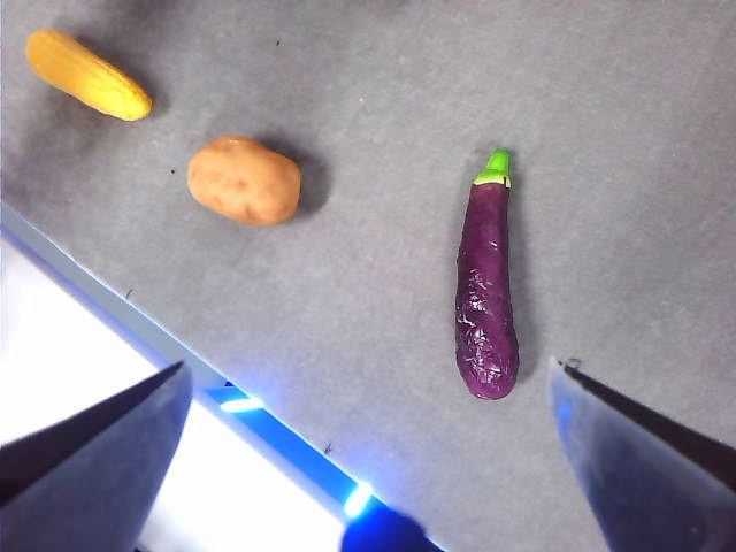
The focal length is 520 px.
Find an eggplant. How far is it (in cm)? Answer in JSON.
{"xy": [488, 288], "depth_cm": 34.2}
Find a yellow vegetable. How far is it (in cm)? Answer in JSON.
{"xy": [87, 76], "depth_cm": 43.2}
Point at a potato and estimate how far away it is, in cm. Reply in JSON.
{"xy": [243, 182], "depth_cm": 36.8}
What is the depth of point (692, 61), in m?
0.348
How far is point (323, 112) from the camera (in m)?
0.415
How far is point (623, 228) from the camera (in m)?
0.354
